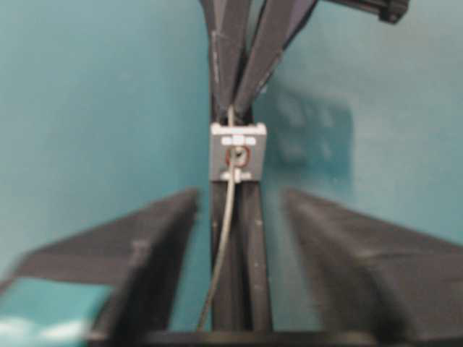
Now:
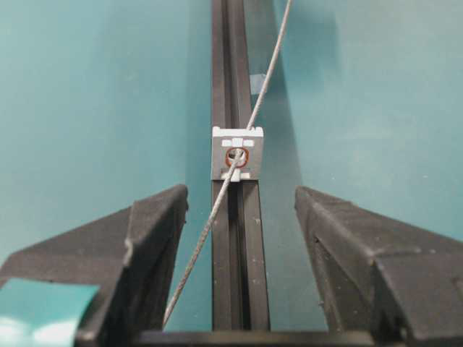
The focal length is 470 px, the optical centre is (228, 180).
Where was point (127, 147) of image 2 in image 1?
[123, 146]
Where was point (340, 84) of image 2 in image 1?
[341, 83]
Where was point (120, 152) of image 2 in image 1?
[115, 151]
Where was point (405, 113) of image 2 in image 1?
[408, 111]
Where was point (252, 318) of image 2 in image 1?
[255, 325]
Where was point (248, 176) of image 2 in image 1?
[249, 176]
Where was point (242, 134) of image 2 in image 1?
[243, 131]
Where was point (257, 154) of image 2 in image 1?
[259, 153]
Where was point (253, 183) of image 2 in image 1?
[254, 184]
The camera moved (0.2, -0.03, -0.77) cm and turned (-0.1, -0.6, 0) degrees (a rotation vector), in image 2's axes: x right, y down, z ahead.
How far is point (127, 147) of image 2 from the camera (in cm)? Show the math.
Match in image 1: (123, 146)
Lens distortion: small
Corrected for the turn = (123, 146) rotated by (0.1, 0.6, 0) degrees = (128, 145)
Parallax in y = 145 − 147 = -2 px, too small to triangulate
Estimated depth ≈ 25.1 cm
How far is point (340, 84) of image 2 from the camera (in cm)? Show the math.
Match in image 1: (341, 83)
Lens distortion: small
Corrected for the turn = (341, 83) rotated by (0.1, 0.6, 0) degrees = (346, 82)
Parallax in x = 346 − 340 = 6 px, too small to triangulate
Estimated depth ≈ 29.0 cm
